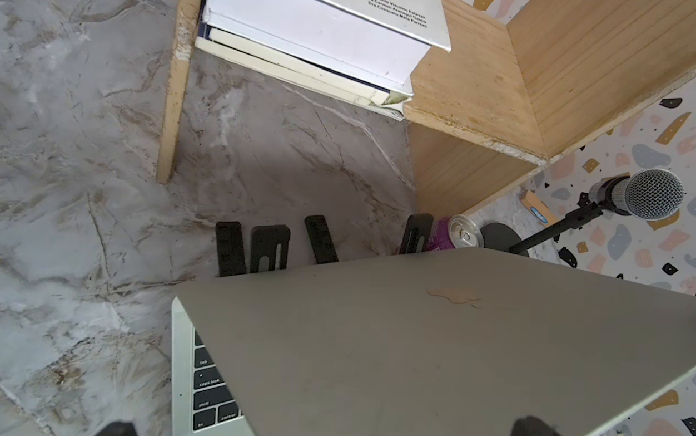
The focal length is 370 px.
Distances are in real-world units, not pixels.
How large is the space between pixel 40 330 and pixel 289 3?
333 millimetres

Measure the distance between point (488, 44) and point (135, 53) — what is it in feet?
1.429

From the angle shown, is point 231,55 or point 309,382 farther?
point 231,55

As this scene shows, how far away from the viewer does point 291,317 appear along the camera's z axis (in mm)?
206

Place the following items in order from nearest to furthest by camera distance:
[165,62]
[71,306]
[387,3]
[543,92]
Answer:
[387,3] → [71,306] → [543,92] → [165,62]

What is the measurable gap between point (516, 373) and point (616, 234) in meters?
0.697

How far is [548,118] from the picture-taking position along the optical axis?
0.425m

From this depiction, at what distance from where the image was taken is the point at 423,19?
10.00 inches

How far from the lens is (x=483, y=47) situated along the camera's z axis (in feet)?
1.472

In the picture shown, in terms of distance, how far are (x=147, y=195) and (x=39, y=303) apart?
5.46 inches

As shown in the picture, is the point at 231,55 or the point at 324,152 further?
the point at 324,152

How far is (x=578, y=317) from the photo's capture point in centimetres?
22.9

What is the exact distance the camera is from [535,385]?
0.515 ft

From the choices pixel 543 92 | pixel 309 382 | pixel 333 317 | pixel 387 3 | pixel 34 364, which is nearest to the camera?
pixel 309 382

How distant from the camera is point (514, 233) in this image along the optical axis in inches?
26.34

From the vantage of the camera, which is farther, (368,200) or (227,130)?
(368,200)

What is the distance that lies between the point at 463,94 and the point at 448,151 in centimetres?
17.6

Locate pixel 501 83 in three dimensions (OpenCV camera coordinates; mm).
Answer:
(170, -140, 434)

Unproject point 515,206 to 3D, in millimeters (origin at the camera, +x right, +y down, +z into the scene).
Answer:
(317, -19, 735)

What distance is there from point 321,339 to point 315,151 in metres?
0.390

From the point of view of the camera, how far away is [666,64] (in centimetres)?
33.4

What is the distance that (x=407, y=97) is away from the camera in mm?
299

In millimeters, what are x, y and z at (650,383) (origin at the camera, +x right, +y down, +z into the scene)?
(126, 65, 162)
